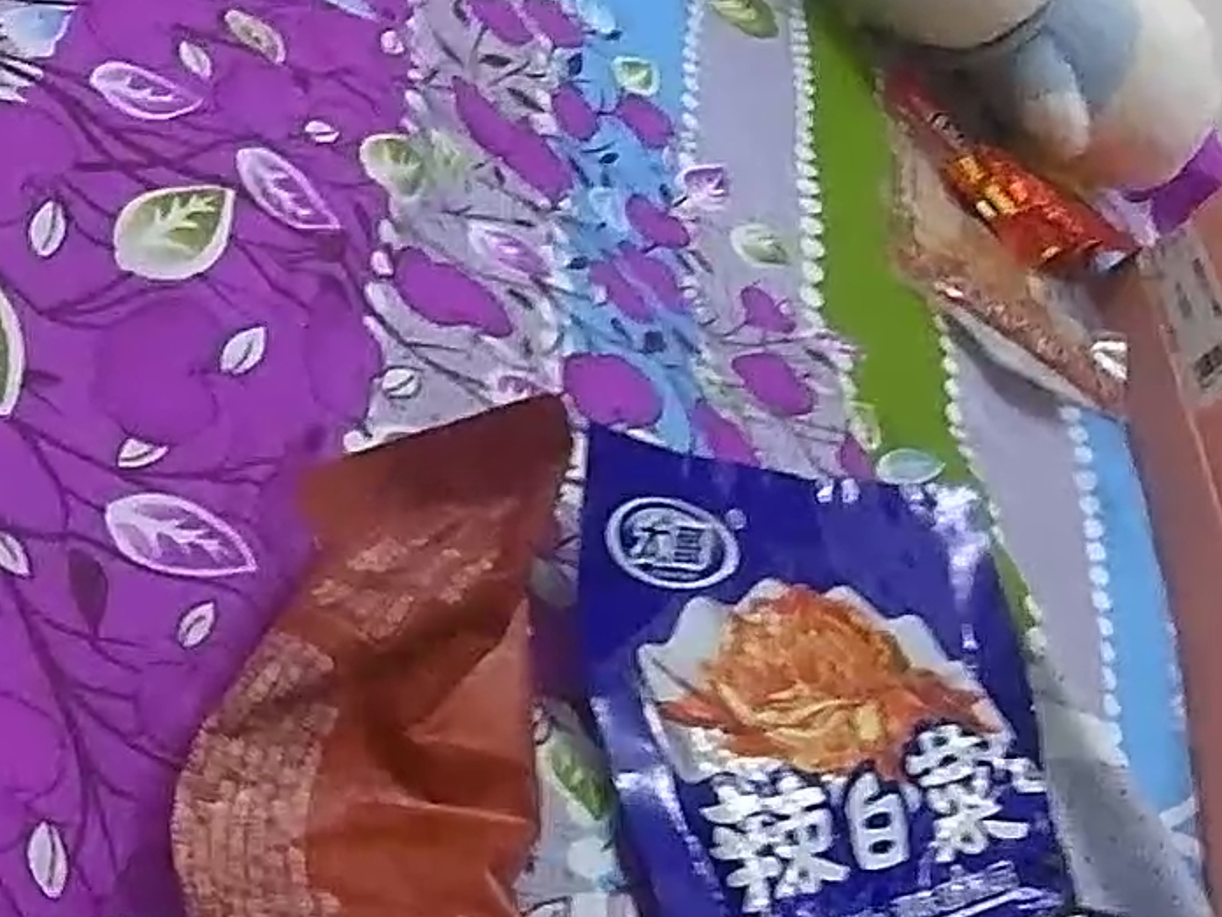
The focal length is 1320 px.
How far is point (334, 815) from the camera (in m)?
0.15
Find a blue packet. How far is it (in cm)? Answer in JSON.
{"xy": [803, 656], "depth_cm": 23.3}
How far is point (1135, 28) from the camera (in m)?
0.43
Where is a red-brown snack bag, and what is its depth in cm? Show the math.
Position in the image: (355, 798)
Endpoints: (176, 799), (538, 826)
Span in the image = sqrt((538 - 176)^2 + (826 - 799)^2) = 363 px
True span: about 4.4 cm
Distance from the camera = focal length * true span / span in the image = 1320 * 4.4 / 363 = 16.0 cm
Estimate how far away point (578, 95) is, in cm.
34.1
